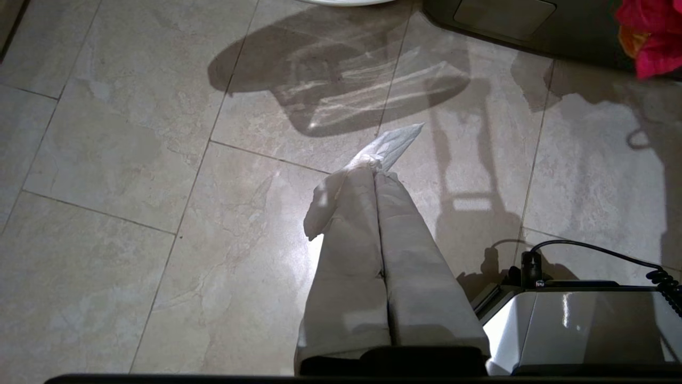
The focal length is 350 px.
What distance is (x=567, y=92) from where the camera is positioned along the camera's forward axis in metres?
0.760

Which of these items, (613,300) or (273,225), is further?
(273,225)

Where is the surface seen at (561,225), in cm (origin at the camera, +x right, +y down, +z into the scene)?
(46.6, 6.4, 71.6)

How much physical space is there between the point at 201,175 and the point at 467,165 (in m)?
0.562

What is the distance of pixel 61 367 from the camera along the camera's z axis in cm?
66.8

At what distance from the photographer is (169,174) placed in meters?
0.722

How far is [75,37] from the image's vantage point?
2.495 feet

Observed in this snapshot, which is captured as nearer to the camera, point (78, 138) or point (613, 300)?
point (613, 300)

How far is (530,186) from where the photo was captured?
72.8 cm

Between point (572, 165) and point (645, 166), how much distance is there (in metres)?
0.161

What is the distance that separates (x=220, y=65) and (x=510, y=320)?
732 mm

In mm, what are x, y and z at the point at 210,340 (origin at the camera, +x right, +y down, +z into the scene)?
(-254, 286, 677)

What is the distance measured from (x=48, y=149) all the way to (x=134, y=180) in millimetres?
197

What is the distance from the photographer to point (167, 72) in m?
0.754

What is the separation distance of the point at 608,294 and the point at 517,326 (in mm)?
126

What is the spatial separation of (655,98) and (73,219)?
1281mm

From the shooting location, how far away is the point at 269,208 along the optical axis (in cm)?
71.5

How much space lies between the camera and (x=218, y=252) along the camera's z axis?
27.59 inches

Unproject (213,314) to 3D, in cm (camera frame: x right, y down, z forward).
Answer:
(-25.0, 23.7, 68.4)

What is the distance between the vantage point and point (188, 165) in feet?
2.380
